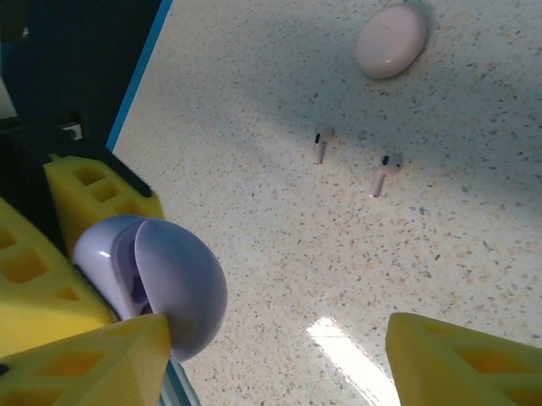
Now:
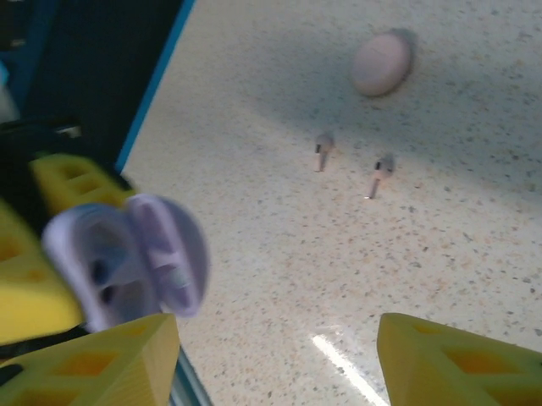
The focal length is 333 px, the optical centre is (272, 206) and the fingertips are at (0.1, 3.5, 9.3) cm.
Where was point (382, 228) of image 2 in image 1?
[388, 231]
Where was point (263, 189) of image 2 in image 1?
[257, 181]
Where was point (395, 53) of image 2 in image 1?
[408, 29]
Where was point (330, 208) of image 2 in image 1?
[330, 205]
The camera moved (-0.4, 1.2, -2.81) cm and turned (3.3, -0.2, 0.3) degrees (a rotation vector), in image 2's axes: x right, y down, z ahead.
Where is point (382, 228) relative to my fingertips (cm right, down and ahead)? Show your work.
Match in image 1: (388, 231)
Lens distortion: small
Without the rotation = (388, 231) rotated by (-3.3, 0.2, -0.3) degrees = (390, 250)
Disparity in y = 250 - 228 = 22 px
Pixels from centre = 250 - 206 = 44 px
Depth = (focal length × move down - pixels from centre × move ahead) / disparity = (333 × 1.2 - 44 × (-2.81)) / 22 = (399.6 - (-123.64)) / 22 = 523.24 / 22 = 23.8 cm
Right of the camera = (x - centre x) × depth / focal length = (382 - 272) × 23.8 / 333 = 7.9 cm
Down from the camera = (y - centre y) × depth / focal length = (228 - 206) × 23.8 / 333 = 1.6 cm
From the fingertips = (right, down, depth) - fingertips = (7.9, 1.6, 23.8) - (0.1, 3.5, 9.3) = (7.8, -1.9, 14.5) cm
Is that point where the fingertips would close? no
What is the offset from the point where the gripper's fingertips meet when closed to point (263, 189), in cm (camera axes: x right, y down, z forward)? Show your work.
Match in image 1: (257, 181)
Lens distortion: small
Without the rotation = (257, 181) rotated by (-3.3, 0.2, -0.3) degrees = (258, 200)
Disparity in y = 200 - 189 = 11 px
Pixels from centre = 200 - 206 = -6 px
Depth = (focal length × move down - pixels from centre × move ahead) / disparity = (333 × 1.2 - (-6) × (-2.81)) / 11 = (399.6 - 16.86) / 11 = 382.74 / 11 = 34.8 cm
Right of the camera = (x - centre x) × depth / focal length = (263 - 272) × 34.8 / 333 = -0.9 cm
Down from the camera = (y - centre y) × depth / focal length = (189 - 206) × 34.8 / 333 = -1.8 cm
From the fingertips = (right, down, depth) - fingertips = (-0.9, -1.8, 34.8) - (0.1, 3.5, 9.3) = (-1.0, -5.3, 25.5) cm
Is that point where the fingertips would close? no
